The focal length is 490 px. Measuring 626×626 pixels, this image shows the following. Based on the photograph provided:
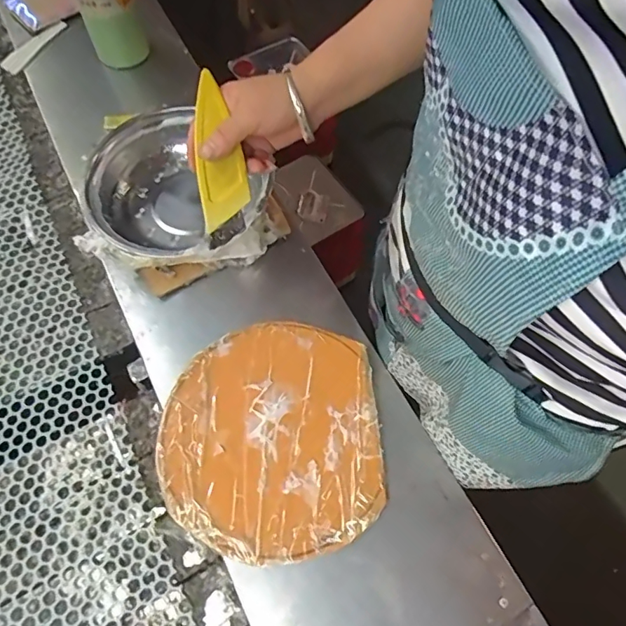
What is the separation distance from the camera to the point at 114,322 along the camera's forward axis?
604 mm

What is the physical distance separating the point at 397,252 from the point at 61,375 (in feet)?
1.354

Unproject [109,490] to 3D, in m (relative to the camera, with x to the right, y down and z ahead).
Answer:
(-0.216, 0.189, 0.522)

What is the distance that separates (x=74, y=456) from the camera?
21.22 inches

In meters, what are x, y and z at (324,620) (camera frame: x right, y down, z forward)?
(0.011, 0.285, 0.451)

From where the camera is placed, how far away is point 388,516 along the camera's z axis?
19.56 inches

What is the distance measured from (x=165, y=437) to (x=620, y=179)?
0.468 metres

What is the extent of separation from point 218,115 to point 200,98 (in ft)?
0.070

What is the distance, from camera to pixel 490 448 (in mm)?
430

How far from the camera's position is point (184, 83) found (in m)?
0.963

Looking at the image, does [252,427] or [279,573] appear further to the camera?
[252,427]

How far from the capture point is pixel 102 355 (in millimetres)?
586

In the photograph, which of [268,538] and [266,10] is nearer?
[268,538]

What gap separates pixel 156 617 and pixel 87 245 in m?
0.389

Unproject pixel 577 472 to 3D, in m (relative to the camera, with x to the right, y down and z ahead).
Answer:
(0.221, 0.133, 0.399)

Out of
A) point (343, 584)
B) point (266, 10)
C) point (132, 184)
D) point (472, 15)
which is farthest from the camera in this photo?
point (266, 10)

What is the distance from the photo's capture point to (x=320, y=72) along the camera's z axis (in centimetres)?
43.9

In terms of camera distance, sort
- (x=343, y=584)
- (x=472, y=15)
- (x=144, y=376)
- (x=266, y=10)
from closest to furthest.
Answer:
(x=472, y=15) → (x=343, y=584) → (x=144, y=376) → (x=266, y=10)

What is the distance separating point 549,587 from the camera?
116.4cm

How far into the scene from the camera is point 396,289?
0.449 m

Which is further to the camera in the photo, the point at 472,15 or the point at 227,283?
the point at 227,283

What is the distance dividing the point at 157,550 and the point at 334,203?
2.944 feet

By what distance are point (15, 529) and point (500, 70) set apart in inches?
23.37
